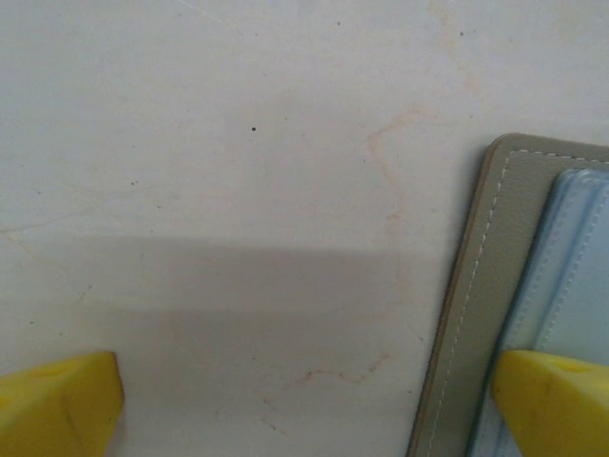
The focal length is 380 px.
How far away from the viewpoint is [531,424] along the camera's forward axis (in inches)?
3.09

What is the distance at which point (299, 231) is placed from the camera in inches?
3.07

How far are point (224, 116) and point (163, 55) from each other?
15mm

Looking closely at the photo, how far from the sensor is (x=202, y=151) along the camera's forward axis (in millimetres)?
74

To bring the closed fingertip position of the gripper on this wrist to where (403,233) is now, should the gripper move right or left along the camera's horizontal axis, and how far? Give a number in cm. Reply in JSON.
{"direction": "right", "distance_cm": 1.9}

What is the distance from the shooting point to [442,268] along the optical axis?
81 mm

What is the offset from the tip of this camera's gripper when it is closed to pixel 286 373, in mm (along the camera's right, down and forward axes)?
(-6, -1, -7)

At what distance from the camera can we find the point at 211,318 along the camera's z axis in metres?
0.083

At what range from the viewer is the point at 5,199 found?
7.5 cm

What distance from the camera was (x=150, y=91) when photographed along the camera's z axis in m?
0.071

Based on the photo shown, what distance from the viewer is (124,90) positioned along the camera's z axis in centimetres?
7.1

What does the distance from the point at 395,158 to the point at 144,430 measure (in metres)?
0.086

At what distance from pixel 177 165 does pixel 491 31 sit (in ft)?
0.213

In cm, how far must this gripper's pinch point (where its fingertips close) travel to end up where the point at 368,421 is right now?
1.9

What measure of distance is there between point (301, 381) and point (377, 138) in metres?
0.057

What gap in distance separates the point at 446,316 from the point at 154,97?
0.076m

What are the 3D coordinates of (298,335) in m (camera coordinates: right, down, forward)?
(-0.002, 0.024, 0.084)

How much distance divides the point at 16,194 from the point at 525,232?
106mm

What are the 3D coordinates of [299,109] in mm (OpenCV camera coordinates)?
(-1, -23, 72)

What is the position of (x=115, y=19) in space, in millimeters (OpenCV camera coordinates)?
(-35, -38, 68)

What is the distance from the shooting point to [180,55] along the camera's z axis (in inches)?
2.73
